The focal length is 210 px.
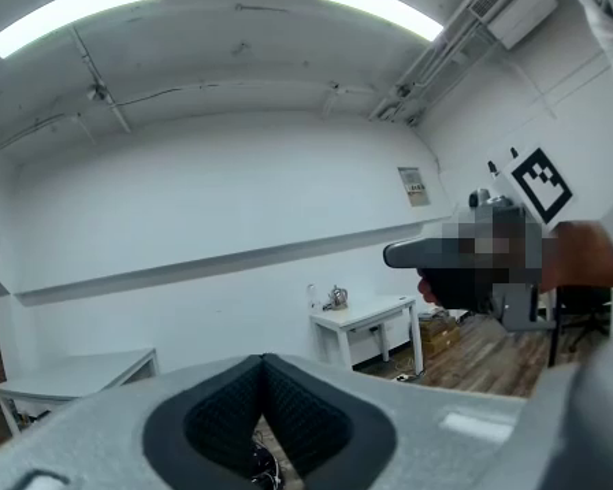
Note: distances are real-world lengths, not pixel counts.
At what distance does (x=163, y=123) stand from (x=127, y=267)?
5.385 ft

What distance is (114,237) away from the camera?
4.642 feet

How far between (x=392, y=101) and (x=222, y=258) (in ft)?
9.731

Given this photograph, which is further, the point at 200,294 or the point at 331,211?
the point at 331,211

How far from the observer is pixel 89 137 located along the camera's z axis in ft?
4.413

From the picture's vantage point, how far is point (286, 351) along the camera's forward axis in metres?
1.900

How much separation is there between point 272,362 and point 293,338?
6.713ft

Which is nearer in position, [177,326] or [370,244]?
[177,326]

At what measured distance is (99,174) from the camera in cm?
144.3

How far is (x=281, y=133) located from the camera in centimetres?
223.6

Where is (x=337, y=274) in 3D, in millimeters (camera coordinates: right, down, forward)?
(335, 314, 2245)

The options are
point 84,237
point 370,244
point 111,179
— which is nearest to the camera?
point 84,237

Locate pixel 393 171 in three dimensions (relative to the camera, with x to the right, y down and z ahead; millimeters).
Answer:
(1174, -969, 2698)

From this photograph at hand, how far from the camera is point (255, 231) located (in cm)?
189.2

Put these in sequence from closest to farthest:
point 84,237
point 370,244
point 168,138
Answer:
point 84,237, point 168,138, point 370,244

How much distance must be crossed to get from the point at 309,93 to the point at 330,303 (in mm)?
2394

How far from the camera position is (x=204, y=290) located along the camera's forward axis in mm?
1756

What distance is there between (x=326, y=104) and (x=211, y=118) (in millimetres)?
1378

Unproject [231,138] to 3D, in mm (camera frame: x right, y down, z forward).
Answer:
(-764, -1168, 2017)

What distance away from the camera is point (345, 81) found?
2.232 m

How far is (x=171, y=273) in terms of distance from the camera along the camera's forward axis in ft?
5.512

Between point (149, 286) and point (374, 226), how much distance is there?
2455mm

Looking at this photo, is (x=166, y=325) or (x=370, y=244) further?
(x=370, y=244)
